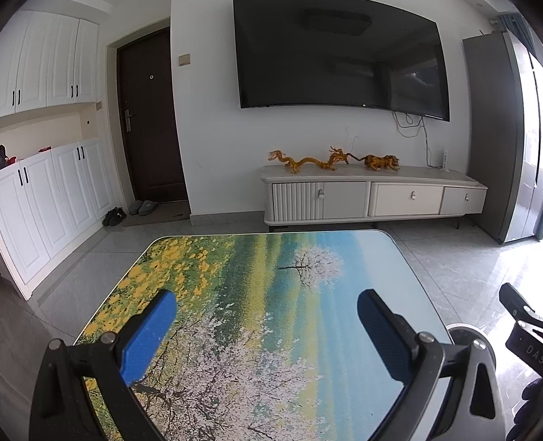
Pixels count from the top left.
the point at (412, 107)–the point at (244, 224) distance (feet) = 5
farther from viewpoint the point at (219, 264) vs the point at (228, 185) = point at (228, 185)
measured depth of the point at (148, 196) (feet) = 7
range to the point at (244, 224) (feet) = 5
